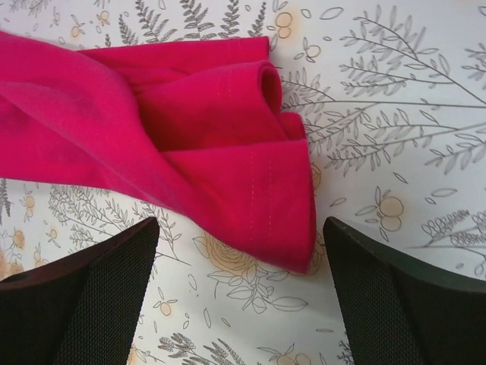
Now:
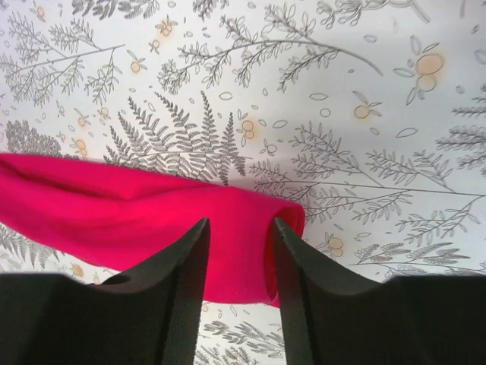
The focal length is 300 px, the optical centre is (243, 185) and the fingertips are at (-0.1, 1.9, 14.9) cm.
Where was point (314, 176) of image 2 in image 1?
[371, 92]
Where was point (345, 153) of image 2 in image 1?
[430, 52]
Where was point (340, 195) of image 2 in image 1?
[411, 122]
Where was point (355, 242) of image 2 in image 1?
[427, 205]
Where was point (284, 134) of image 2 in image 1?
[335, 28]
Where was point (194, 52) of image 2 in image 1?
out of view
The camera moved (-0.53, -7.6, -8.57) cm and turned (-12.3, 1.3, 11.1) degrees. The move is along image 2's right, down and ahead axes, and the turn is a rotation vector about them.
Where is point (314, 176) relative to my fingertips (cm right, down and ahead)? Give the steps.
Same point in image 1: (371, 92)
Lens distortion: small
Without the rotation = (371, 92) rotated by (12.3, -1.3, -11.1) degrees = (347, -9)
Shift in y = -9 - 176 = -185 px
Pixels from centre = -9 - 185 = -194 px
Depth = (focal length * move down - pixels from centre * move ahead) / shift = (300 * (-7.6) - (-194) * (-8.57)) / (-185) = (-2280 - 1662.58) / (-185) = -3942.58 / (-185) = 21.3 cm
Right of the camera = (x - centre x) * depth / focal length = (314 - 243) * 21.3 / 300 = 5.0 cm
Down from the camera = (y - centre y) * depth / focal length = (176 - 185) * 21.3 / 300 = -0.6 cm
From the fingertips = (right, down, depth) - fingertips = (5.0, -0.6, 21.3) - (-0.1, 1.9, 14.9) = (5.1, -2.5, 6.4) cm
Between the fingers? no
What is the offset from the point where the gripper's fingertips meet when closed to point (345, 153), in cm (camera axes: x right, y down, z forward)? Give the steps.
Same point in image 1: (430, 52)
Lens distortion: small
Without the rotation = (430, 52) rotated by (12.3, -1.3, -11.1) degrees = (408, -71)
Shift in y = -71 - 153 = -224 px
Pixels from centre = -71 - 185 = -256 px
Depth = (focal length * move down - pixels from centre * move ahead) / shift = (300 * (-7.6) - (-256) * (-8.57)) / (-224) = (-2280 - 2193.92) / (-224) = -4473.92 / (-224) = 20.0 cm
Right of the camera = (x - centre x) * depth / focal length = (345 - 243) * 20.0 / 300 = 6.8 cm
Down from the camera = (y - centre y) * depth / focal length = (153 - 185) * 20.0 / 300 = -2.1 cm
From the fingertips = (right, down, depth) - fingertips = (6.8, -2.1, 20.0) - (-0.1, 1.9, 14.9) = (6.9, -4.0, 5.1) cm
Between the fingers? no
